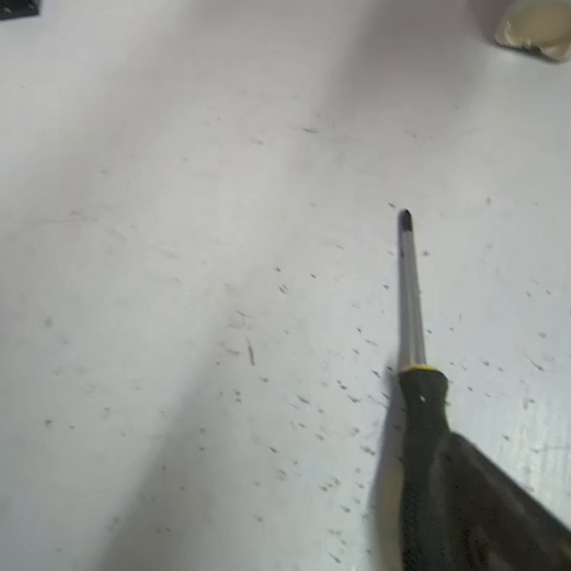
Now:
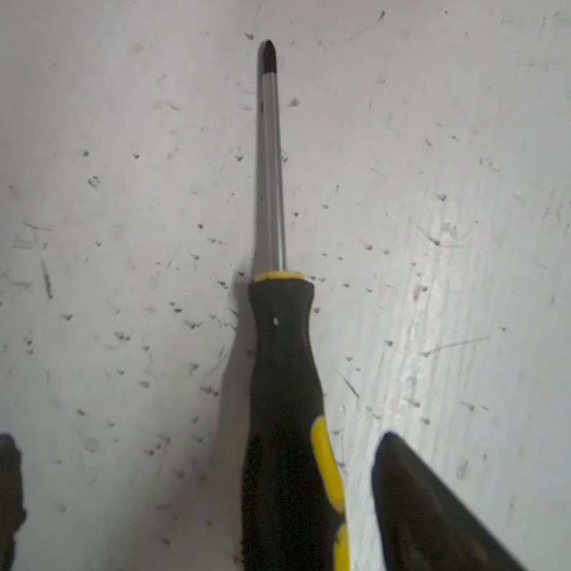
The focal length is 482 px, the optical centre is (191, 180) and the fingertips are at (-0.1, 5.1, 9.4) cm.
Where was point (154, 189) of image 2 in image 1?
[326, 299]
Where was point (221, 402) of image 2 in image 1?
[377, 461]
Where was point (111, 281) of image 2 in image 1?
[295, 359]
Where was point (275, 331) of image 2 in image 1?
[422, 405]
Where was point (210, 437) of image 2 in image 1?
[369, 485]
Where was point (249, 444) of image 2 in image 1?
[403, 495]
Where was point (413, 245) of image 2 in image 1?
[521, 367]
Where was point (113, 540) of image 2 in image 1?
[297, 551]
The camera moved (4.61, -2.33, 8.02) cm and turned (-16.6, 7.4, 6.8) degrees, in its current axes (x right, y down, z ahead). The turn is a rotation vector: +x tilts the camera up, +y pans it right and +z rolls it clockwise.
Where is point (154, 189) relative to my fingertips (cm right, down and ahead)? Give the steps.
Same point in image 1: (326, 299)
Lens distortion: small
With the camera's turn undone = (326, 299) rotated by (16.6, -7.4, -6.8) degrees = (263, 144)
Shift in x = 263 - 154 = 109 px
Pixels from centre = 263 - 191 = 72 px
Depth = (focal length * move right - pixels from centre * move ahead) / shift = (482 * 4.61 - 72 * 8.02) / 109 = (2222.02 - 577.44) / 109 = 1644.58 / 109 = 15.1 cm
Right of the camera = (x - centre x) * depth / focal length = (154 - 191) * 15.1 / 482 = -1.2 cm
Down from the camera = (y - centre y) * depth / focal length = (189 - 180) * 15.1 / 482 = 0.3 cm
Offset = (right, down, depth) - fingertips = (-1.2, 0.3, 15.1) - (-0.1, 5.1, 9.4) = (-1.1, -4.8, 5.7) cm
Between the fingers? no
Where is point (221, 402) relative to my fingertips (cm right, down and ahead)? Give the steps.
Same point in image 1: (377, 461)
Lens distortion: small
With the camera's turn undone = (377, 461) rotated by (16.6, -7.4, -6.8) degrees = (313, 274)
Shift in y = 274 - 402 = -128 px
Pixels from centre = 274 - 180 = 94 px
Depth = (focal length * move down - pixels from centre * move ahead) / shift = (482 * (-2.33) - 94 * 8.02) / (-128) = (-1123.06 - 753.88) / (-128) = -1876.94 / (-128) = 14.7 cm
Right of the camera: about 0.9 cm
Down from the camera: about 6.3 cm
Offset = (right, down, depth) - fingertips = (0.9, 6.3, 14.7) - (-0.1, 5.1, 9.4) = (1.0, 1.2, 5.3) cm
Between the fingers? no
